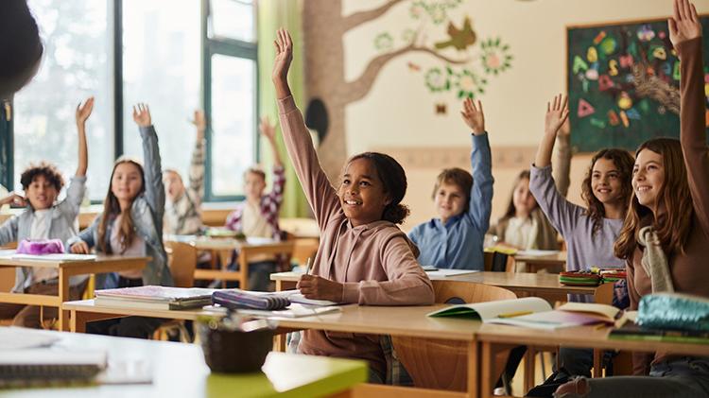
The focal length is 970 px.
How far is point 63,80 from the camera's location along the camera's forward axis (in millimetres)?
6543

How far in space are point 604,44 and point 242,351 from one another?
622 cm

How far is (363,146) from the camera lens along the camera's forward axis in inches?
327

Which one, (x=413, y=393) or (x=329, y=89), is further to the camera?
(x=329, y=89)

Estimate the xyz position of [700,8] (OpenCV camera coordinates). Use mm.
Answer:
(2444, -1344, 6895)

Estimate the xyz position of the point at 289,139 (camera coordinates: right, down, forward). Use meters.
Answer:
(-0.20, -0.19, 3.05)

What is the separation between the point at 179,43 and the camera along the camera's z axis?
299 inches

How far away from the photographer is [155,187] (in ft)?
15.8

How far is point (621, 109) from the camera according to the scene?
7.17 metres

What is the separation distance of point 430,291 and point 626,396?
1.92 feet

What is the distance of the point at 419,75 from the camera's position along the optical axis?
7.98 meters

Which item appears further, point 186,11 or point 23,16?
point 186,11

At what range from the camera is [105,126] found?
689 centimetres

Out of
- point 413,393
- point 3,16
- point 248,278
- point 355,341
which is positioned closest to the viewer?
point 3,16

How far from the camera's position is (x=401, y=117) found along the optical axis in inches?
319

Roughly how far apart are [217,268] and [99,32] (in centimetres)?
189

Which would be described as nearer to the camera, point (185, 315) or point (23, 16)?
point (23, 16)

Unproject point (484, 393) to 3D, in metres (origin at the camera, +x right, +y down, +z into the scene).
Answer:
(0.27, 0.41, 2.04)

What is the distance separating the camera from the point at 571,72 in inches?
289

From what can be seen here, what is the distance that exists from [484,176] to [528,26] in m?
3.66

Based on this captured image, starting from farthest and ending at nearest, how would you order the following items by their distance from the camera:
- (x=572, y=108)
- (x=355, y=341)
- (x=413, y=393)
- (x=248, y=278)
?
(x=572, y=108), (x=248, y=278), (x=355, y=341), (x=413, y=393)

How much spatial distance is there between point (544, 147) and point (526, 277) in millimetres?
531

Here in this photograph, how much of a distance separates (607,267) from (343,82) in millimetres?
4887
